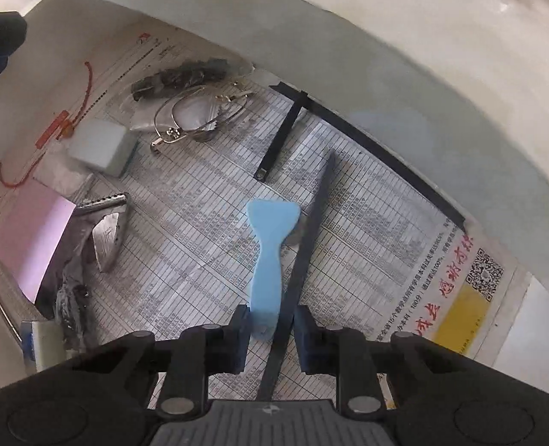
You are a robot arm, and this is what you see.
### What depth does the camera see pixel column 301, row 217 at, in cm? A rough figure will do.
The depth is 17 centimeters.

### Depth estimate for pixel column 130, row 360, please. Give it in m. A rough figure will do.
0.07 meters or so.

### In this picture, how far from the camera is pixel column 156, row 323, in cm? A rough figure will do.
About 16 centimeters from the camera.

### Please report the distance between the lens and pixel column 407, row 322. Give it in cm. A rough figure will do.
16 centimeters from the camera.

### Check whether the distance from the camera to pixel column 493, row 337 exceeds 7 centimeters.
yes

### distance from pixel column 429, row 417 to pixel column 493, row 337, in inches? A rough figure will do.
It comes to 6 inches.

